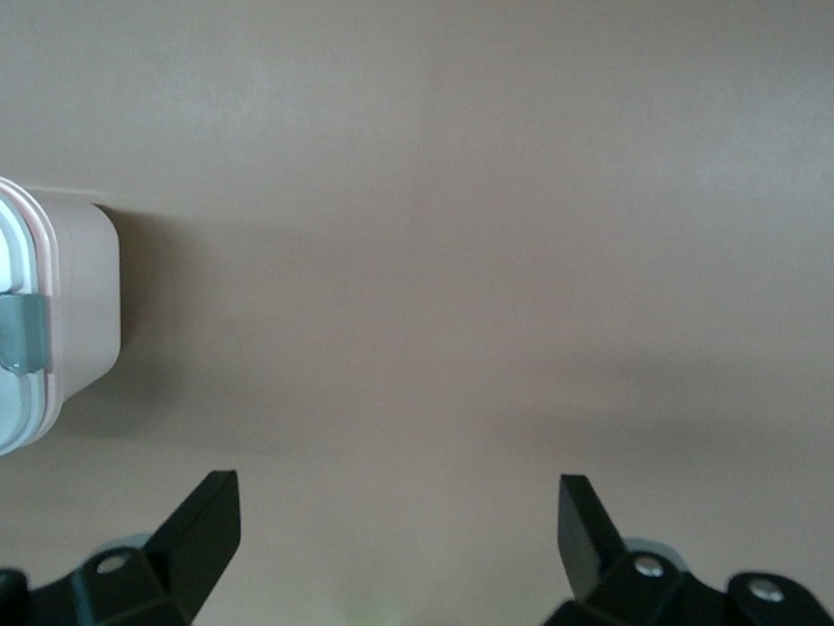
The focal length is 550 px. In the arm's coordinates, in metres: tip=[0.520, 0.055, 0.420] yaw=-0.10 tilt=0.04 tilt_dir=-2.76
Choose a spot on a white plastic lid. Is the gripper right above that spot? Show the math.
White plastic lid: pixel (17, 310)
Where the gripper would land: (440, 293)
Offset right in the image ≈ -0.334 m
Offset up in the image ≈ 0.012 m, ignoring height (the point only appears below the landing spot because of the viewpoint)
Image right, in the arm's axes = (cos(yaw), sin(yaw)) = (cos(-0.10), sin(-0.10)) = (0.995, -0.100)
Image up, in the arm's axes = (-sin(yaw), cos(yaw)) = (0.100, 0.995)
Move = offset right × image right + offset up × image up = -0.334 × (0.995, -0.100) + 0.012 × (0.100, 0.995) = (-0.331, 0.045) m
Target = tip + move = (0.520, 0.055) + (-0.331, 0.045) = (0.189, 0.100) m
Distance to move = √((-0.331)² + 0.045²) = 0.334 m
Lined up (within 0.02 m)? 0.334 ≥ 0.02, so no
